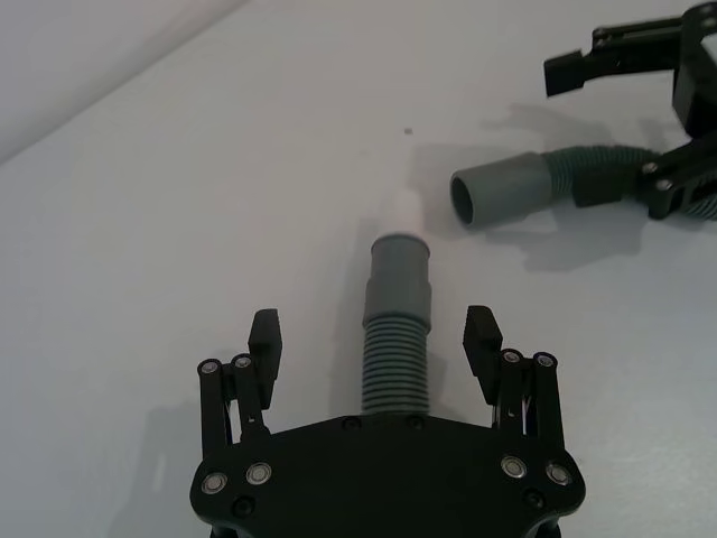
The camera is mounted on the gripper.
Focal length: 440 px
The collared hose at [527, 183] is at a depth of 7.6 inches.
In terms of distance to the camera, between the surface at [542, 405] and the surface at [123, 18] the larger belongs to the surface at [123, 18].
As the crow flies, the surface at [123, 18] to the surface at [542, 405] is 11.6 inches.
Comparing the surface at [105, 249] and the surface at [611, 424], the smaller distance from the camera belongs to the surface at [611, 424].
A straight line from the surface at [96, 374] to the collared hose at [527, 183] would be 7.6 inches long.
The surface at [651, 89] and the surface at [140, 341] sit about 13.7 inches from each other.
